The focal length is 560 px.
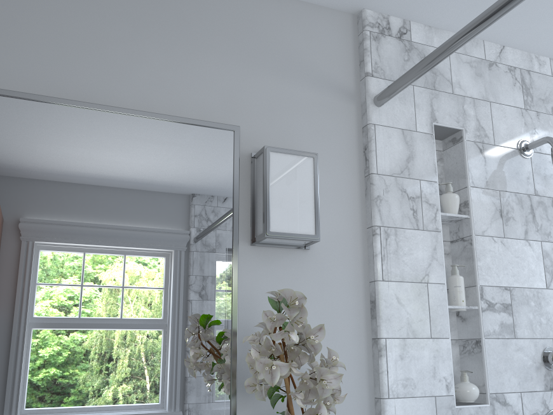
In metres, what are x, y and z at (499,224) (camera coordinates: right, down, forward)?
(1.89, 0.14, 4.73)

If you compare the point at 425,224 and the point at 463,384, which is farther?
the point at 425,224

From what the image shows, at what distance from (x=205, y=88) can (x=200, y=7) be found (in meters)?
0.25

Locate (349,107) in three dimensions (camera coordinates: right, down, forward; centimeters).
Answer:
(23, -31, 177)

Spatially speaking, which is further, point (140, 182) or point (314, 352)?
point (140, 182)

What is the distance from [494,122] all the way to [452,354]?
2.19 m

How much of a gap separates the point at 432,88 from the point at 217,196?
4.58 metres

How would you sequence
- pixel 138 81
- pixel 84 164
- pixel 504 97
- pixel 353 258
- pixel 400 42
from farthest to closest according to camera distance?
pixel 504 97 > pixel 400 42 > pixel 353 258 > pixel 138 81 > pixel 84 164

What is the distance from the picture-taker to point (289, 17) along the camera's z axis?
5.79 ft

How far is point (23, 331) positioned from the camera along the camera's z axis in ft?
4.10

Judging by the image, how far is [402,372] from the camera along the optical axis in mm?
4402

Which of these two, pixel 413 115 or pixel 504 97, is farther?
pixel 413 115

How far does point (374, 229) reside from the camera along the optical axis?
165 cm

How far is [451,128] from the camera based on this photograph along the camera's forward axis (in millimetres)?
5354

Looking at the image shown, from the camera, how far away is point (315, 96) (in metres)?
1.73

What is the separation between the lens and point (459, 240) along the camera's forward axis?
4873 mm

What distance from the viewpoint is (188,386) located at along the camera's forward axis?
53.3 inches

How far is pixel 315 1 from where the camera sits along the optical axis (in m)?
1.80

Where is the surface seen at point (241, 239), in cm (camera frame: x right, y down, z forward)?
(-10, 9, 153)

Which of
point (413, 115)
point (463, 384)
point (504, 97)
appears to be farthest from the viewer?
point (413, 115)

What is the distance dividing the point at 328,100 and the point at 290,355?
0.87 m

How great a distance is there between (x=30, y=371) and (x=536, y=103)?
16.5 ft

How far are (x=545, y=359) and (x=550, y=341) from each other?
0.49 ft
